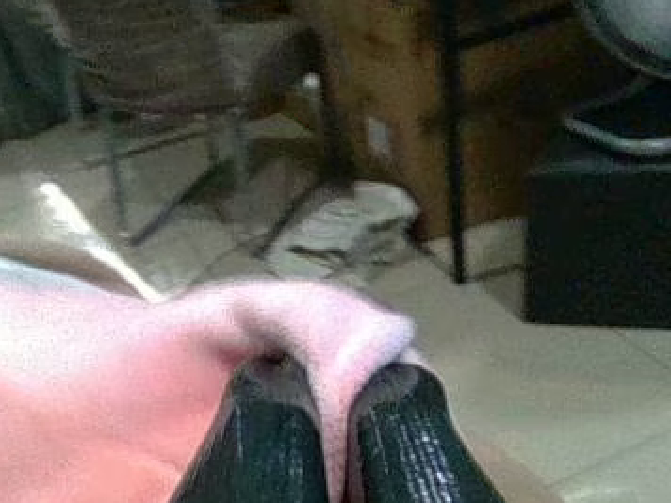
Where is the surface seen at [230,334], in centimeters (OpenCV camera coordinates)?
(-1.5, 1.2, 11.0)

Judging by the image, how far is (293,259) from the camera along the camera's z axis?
1531mm

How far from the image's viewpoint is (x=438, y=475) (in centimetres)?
6.8

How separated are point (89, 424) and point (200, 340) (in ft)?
0.099

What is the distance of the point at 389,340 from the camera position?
3.54 inches

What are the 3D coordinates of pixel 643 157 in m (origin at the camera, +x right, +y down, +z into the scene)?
(0.433, -0.131, 1.149)

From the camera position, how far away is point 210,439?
0.242 ft

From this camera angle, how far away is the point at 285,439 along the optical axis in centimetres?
7.0

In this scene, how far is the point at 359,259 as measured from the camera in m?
1.483

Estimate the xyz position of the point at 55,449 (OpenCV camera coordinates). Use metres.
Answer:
(-0.050, 0.035, 0.131)

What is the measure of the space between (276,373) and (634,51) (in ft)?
3.836

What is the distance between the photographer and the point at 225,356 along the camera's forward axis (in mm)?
111

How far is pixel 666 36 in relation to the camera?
1135 millimetres

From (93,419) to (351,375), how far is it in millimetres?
64

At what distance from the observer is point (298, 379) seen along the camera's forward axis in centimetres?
8.2
